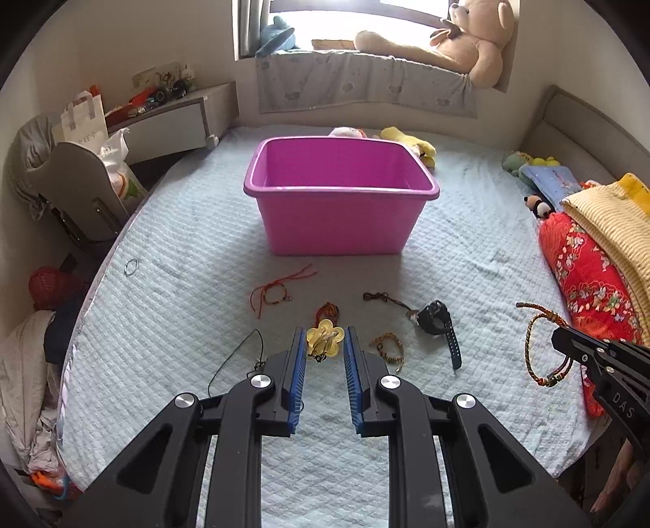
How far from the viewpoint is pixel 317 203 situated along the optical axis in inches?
16.34

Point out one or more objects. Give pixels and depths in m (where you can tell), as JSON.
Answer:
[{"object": "yellow flower-shaped charm", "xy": [325, 340], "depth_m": 0.124}, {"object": "beaded brown bracelet", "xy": [390, 345]}, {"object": "red string bracelet", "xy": [276, 291]}, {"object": "small metal ring", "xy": [131, 267]}, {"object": "pink plastic tub", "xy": [341, 219], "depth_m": 0.456}, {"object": "pale quilted bed", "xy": [467, 252], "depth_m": 0.578}]

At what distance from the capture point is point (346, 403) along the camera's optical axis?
1.159 feet

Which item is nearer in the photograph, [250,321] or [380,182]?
[250,321]

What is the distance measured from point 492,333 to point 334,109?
3.834 feet

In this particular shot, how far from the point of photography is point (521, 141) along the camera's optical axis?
1.07 m

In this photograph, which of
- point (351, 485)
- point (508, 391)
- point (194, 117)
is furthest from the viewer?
point (194, 117)

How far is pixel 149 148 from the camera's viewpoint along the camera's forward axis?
2.389ft

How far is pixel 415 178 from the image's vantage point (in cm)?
50.4

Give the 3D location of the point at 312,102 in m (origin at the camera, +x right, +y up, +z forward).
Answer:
(-0.064, 0.835, 1.020)

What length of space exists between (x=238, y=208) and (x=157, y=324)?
1.243 feet

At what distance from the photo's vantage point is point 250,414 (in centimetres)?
6.0

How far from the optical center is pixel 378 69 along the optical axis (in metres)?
0.89

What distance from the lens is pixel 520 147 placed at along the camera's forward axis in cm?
110.8

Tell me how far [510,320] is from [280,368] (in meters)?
0.58

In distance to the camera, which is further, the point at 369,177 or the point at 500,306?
the point at 369,177

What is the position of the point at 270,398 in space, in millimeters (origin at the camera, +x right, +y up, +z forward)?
(-18, -41, 73)

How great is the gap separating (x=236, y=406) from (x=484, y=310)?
1.820 feet
